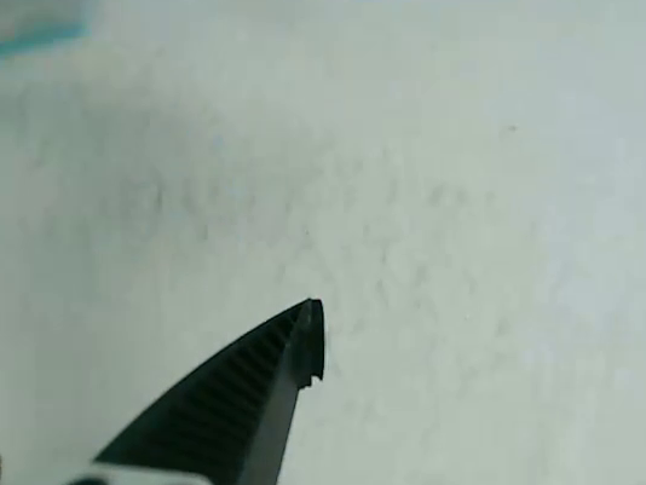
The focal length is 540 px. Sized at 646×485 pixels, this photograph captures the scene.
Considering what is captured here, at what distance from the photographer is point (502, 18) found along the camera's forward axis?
392 millimetres

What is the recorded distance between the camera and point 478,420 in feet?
1.04

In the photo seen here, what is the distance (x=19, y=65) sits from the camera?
0.36 metres

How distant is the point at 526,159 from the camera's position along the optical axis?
1.193 ft

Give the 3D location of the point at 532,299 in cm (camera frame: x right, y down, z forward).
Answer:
(13.2, 3.6, 33.7)

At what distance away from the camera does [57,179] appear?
0.34 metres

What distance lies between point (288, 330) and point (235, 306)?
210 millimetres

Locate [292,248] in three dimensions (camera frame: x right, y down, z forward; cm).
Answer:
(-1.9, 0.4, 34.0)

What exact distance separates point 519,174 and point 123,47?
10.91 inches

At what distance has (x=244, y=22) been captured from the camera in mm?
380

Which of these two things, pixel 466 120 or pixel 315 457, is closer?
pixel 315 457

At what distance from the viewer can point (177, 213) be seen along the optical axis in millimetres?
342

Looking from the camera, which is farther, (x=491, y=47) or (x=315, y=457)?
(x=491, y=47)

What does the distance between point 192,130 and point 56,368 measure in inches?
6.38

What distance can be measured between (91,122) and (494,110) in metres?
0.27

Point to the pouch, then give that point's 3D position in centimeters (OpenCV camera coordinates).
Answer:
(17, 6), at (-20.4, -15.8, 37.4)

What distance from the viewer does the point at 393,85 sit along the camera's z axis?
0.37m

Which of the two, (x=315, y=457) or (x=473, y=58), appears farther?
(x=473, y=58)
